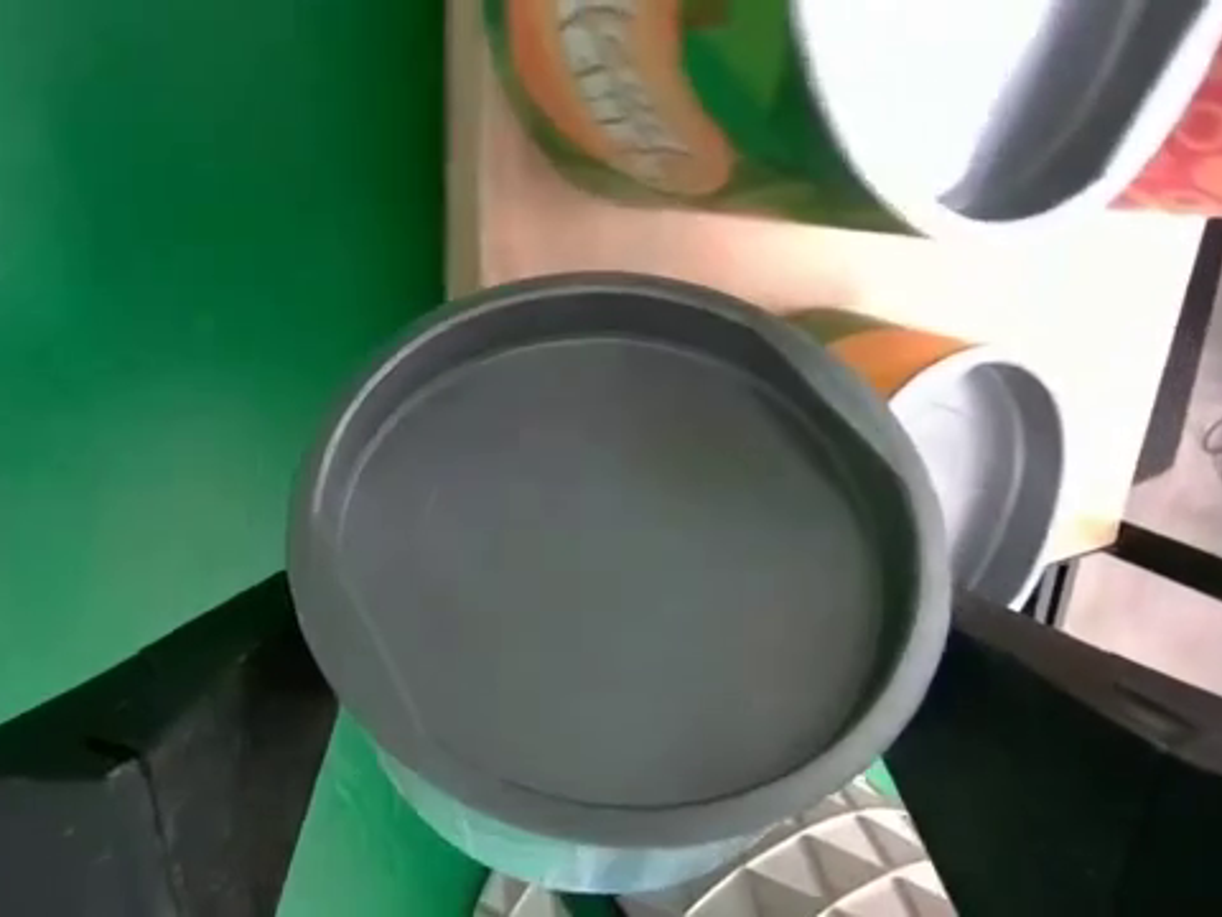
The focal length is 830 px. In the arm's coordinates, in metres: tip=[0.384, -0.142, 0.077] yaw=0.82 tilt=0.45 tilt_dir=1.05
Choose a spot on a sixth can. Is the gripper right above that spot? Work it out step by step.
Sixth can: pixel (614, 607)
Spot straight below the gripper: (613, 596)
Error right in the picture: about -0.011 m
Error up in the picture: about 0.009 m
Picture right, in the arm's axes = (cos(yaw), sin(yaw)) = (cos(0.82), sin(0.82)) = (0.682, 0.731)
Picture up, in the arm's axes = (-sin(yaw), cos(yaw)) = (-0.731, 0.682)
Move = error right * picture right + error up * picture up = -0.011 * (0.682, 0.731) + 0.009 * (-0.731, 0.682) = (-0.014, -0.002) m
Target = tip + move = (0.384, -0.142) + (-0.014, -0.002) = (0.370, -0.144) m
Distance to move = sqrt((-0.014)^2 + (-0.002)^2) = 0.014 m
Lined up (within 0.02 m)? 0.014 < 0.02, so yes
